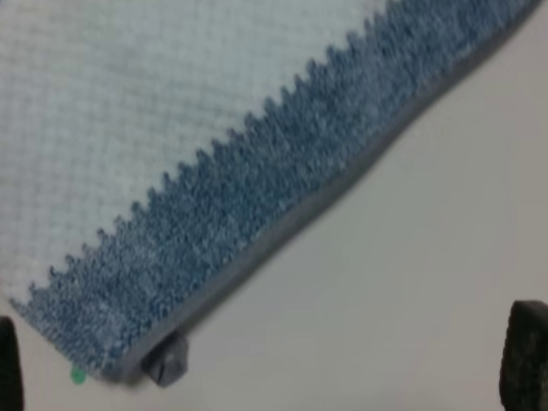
Which is nearer to us in this shot, the hem seen at (330, 197) or the spot at (38, 34)?
the spot at (38, 34)
Which is farther from the spot the photo was taken from, the spot at (473, 371) or the spot at (366, 31)?
the spot at (473, 371)
Would you say the spot at (278, 74) sits under 0.2 m away from the camera? Return a boolean.
false
